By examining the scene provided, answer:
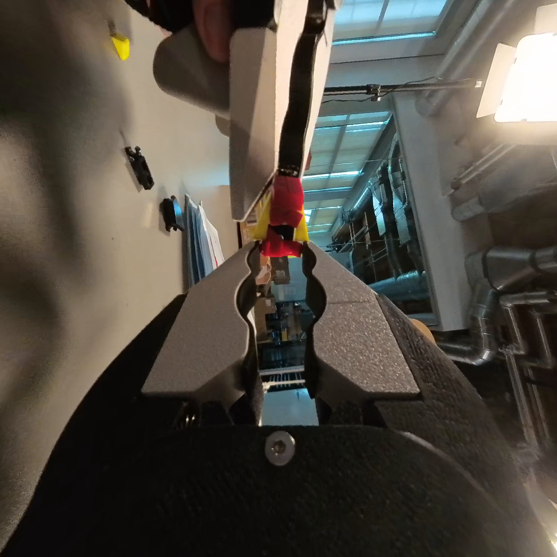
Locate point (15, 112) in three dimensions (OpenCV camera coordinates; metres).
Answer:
(-0.078, -0.050, 0.077)

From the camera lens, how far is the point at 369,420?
6.6 centimetres

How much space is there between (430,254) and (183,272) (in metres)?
3.184

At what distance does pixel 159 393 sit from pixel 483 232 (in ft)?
12.008

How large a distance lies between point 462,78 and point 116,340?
12.168ft

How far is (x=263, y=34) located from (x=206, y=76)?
0.099ft

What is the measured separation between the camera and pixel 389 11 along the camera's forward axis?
259.2 centimetres

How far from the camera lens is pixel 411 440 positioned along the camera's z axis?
0.053 meters

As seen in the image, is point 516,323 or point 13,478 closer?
point 13,478

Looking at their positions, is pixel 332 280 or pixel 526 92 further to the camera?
pixel 526 92

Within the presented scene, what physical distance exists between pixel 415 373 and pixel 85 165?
137mm

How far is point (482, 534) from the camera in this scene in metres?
0.042

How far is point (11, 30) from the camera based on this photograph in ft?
0.250

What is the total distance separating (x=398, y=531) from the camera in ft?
0.138

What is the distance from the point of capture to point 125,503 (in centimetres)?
4.6

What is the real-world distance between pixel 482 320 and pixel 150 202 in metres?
3.170

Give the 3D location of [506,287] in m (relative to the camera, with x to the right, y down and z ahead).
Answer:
(2.119, 0.076, 2.413)

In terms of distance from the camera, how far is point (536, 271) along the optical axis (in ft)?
6.957

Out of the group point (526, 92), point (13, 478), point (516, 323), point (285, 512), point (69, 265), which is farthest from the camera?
point (516, 323)

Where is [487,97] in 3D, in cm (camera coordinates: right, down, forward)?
(62.3, -54.5, 74.8)

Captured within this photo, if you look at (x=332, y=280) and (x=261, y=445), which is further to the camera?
(x=332, y=280)

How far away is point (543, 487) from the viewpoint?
2364 mm

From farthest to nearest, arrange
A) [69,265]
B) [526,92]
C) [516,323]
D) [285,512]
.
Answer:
[516,323]
[526,92]
[69,265]
[285,512]
